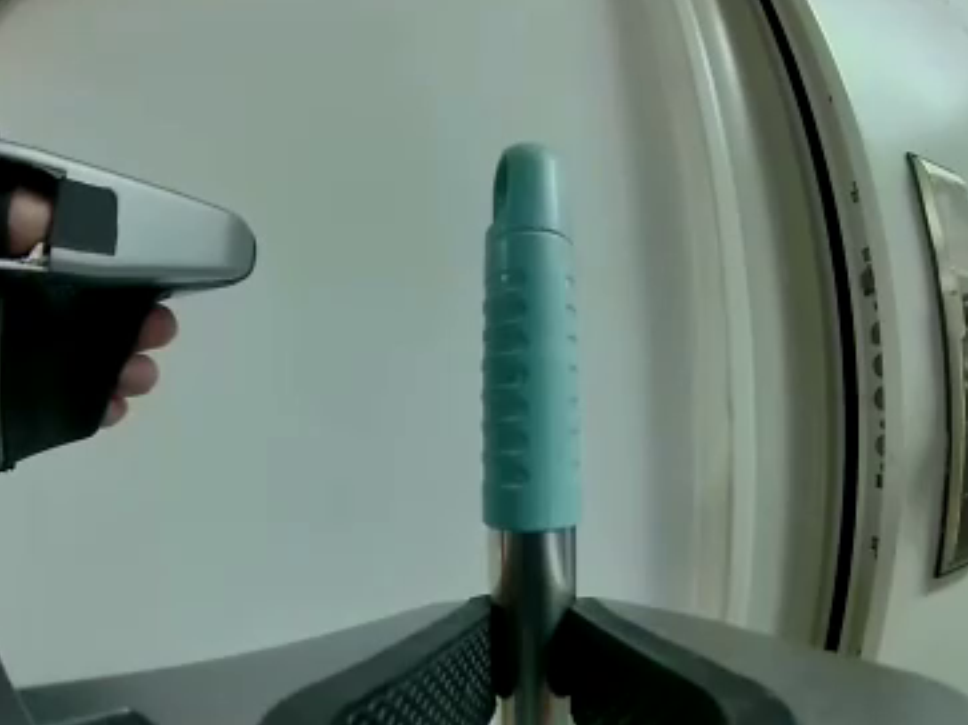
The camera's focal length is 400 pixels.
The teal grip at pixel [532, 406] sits 0.101 m from the camera.
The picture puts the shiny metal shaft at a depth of 0.097 m.
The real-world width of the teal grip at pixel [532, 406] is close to 0.025 m.
